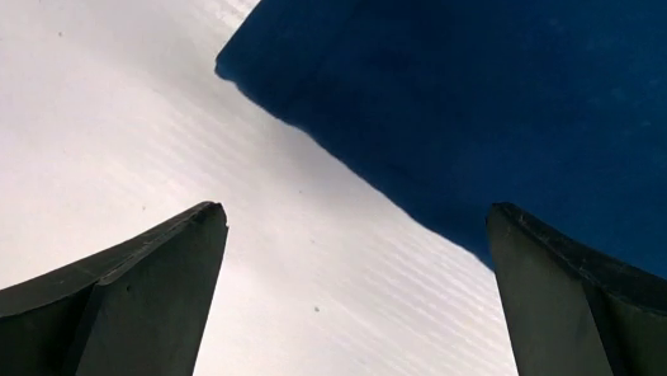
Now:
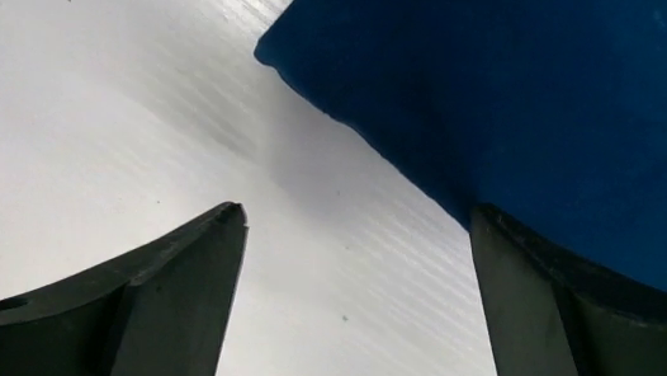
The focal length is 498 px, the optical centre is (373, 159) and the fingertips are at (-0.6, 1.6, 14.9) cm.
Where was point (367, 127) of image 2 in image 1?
[316, 131]
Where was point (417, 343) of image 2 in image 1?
[386, 331]
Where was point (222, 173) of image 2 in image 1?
[198, 178]
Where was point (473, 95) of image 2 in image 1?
[406, 99]
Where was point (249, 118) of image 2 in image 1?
[219, 129]
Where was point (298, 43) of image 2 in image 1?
[250, 58]
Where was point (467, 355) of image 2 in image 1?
[434, 341]
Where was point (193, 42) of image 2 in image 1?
[168, 62]
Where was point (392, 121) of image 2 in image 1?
[340, 125]
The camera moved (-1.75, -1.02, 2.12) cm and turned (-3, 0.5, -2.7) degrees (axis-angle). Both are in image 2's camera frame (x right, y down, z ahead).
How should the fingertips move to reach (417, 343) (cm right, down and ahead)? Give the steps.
In image 1: (386, 331)
Lens distortion: small
Without the rotation = (386, 331) rotated by (3, -0.5, 2.7) degrees = (374, 303)
Parallax in x = 374 - 417 = -43 px
Pixels from centre = 374 - 373 = 1 px
Depth = (focal length * move right - pixels from centre * move ahead) / parallax = (498 * (-1.75) - 1 * 2.12) / (-43) = (-871.5 - 2.12) / (-43) = -873.62 / (-43) = 20.3 cm
Right of the camera = (x - centre x) * depth / focal length = (417 - 373) * 20.3 / 498 = 1.8 cm
Down from the camera = (y - centre y) * depth / focal length = (343 - 159) * 20.3 / 498 = 7.5 cm
From the fingertips = (right, down, depth) - fingertips = (1.8, 7.5, 20.3) - (-0.6, 1.6, 14.9) = (2.4, 5.9, 5.4) cm
Between the fingers? no
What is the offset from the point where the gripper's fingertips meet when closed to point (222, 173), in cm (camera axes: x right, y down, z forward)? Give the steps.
In image 1: (198, 178)
Lens distortion: small
Without the rotation = (198, 178) rotated by (3, -0.5, 2.7) degrees = (193, 144)
Parallax in x = 193 - 222 = -29 px
Pixels from centre = 193 - 373 = -180 px
Depth = (focal length * move right - pixels from centre * move ahead) / parallax = (498 * (-1.75) - (-180) * 2.12) / (-29) = (-871.5 - (-381.6)) / (-29) = -489.9 / (-29) = 16.9 cm
Right of the camera = (x - centre x) * depth / focal length = (222 - 373) * 16.9 / 498 = -5.1 cm
Down from the camera = (y - centre y) * depth / focal length = (173 - 159) * 16.9 / 498 = 0.5 cm
From the fingertips = (right, down, depth) - fingertips = (-5.1, 0.5, 16.9) - (-0.6, 1.6, 14.9) = (-4.5, -1.1, 2.0) cm
Between the fingers? no
